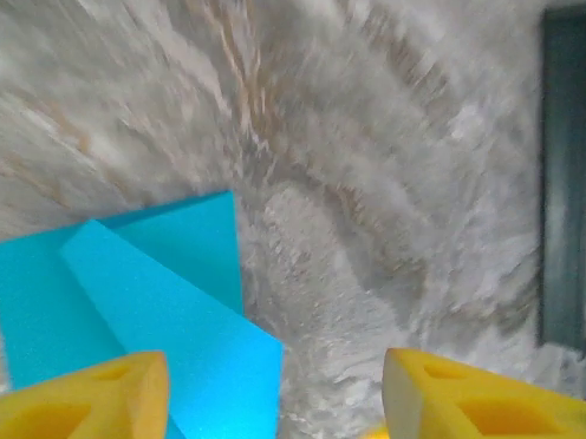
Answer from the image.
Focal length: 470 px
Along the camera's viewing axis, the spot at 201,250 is one hundred eighty-nine millimetres out.
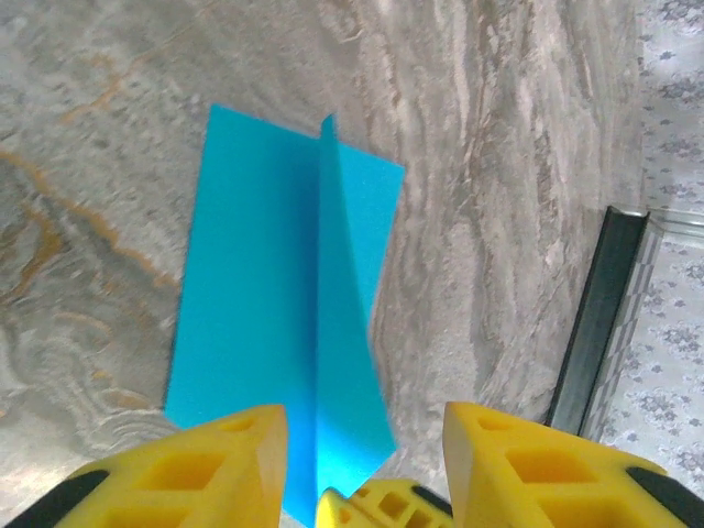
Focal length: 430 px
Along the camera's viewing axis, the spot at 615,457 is sixty-five millimetres out.
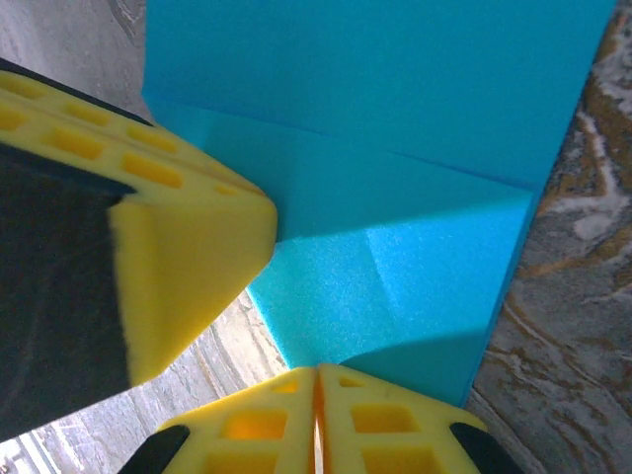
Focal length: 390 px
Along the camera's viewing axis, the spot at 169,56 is ninety-eight millimetres out.
